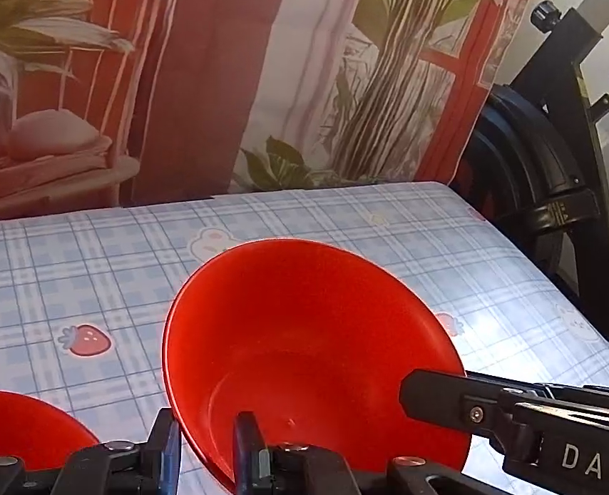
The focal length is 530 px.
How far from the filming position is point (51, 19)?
0.359 metres

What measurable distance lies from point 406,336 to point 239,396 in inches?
2.70

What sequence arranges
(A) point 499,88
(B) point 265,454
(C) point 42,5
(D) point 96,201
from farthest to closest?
(A) point 499,88
(D) point 96,201
(C) point 42,5
(B) point 265,454

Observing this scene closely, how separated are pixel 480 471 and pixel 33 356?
284 millimetres

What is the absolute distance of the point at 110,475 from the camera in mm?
86

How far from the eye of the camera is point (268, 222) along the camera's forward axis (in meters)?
0.440

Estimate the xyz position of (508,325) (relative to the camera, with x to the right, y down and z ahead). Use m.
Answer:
(0.179, 0.063, 0.437)

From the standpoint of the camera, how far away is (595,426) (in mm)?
110

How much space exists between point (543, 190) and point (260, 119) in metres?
0.479

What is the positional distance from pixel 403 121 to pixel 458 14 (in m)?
0.157

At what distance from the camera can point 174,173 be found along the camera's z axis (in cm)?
55.0

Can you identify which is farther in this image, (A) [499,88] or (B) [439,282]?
(A) [499,88]

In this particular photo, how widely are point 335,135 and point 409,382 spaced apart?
48.2 centimetres

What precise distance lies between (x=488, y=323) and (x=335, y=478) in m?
0.374

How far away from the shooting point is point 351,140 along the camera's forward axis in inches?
25.69

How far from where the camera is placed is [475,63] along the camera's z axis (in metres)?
0.668

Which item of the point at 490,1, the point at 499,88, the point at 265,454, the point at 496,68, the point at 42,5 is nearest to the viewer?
the point at 265,454

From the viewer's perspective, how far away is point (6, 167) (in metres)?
0.417

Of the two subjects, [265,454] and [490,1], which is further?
[490,1]

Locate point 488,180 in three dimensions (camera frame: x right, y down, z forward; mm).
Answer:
(313, -116, 859)

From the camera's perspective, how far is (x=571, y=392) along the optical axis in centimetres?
16.7

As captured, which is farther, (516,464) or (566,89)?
(566,89)

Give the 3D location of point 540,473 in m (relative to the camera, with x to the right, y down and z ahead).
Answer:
(0.064, 0.056, 0.120)
